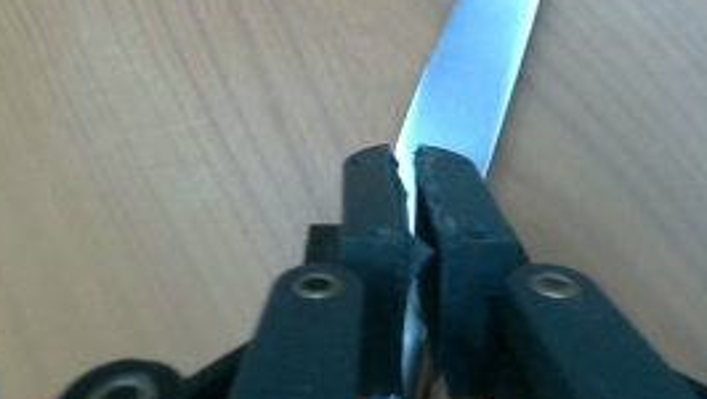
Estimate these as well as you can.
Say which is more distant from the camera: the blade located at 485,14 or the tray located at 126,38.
The tray

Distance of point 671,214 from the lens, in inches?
4.6 in

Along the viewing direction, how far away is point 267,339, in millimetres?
63 mm

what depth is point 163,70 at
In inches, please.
6.3 in

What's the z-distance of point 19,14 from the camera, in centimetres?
17.8 cm

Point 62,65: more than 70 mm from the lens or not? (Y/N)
Y

